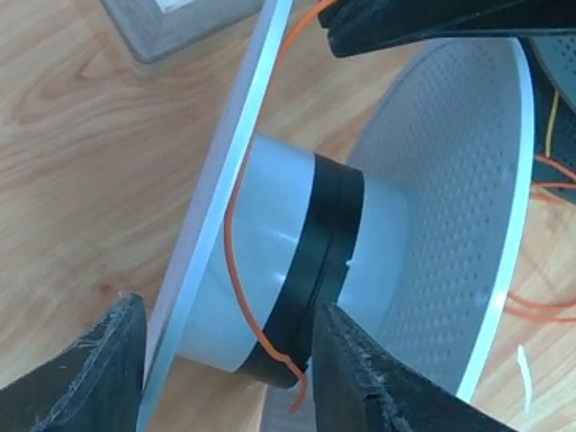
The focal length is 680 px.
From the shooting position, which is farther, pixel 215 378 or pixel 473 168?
pixel 215 378

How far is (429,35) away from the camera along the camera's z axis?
0.185 metres

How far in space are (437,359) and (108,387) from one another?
89mm

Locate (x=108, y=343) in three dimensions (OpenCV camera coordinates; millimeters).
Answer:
(-29, 21, 108)

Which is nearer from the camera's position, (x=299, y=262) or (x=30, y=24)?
(x=299, y=262)

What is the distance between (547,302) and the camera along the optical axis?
371 mm

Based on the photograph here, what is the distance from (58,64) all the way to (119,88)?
0.108ft

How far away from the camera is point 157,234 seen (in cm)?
33.0

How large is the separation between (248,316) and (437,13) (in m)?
0.096

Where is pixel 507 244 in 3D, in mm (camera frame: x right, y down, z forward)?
(48, 6, 153)

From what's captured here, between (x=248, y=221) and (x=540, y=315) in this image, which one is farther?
(x=540, y=315)

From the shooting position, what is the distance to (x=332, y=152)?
0.361m

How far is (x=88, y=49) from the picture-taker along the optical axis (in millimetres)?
342

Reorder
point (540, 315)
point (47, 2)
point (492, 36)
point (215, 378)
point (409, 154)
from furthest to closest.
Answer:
point (540, 315)
point (47, 2)
point (215, 378)
point (409, 154)
point (492, 36)

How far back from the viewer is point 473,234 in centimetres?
16.5

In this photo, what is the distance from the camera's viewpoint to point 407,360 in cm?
17.5

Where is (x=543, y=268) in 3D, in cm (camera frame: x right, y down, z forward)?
(13.7, 2.8, 37.5)

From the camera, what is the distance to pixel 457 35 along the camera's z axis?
185 mm

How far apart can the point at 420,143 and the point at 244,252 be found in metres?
0.065

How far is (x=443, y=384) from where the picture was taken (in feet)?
0.510

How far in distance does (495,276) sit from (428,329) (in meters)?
0.026

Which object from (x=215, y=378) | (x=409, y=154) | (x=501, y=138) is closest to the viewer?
(x=501, y=138)
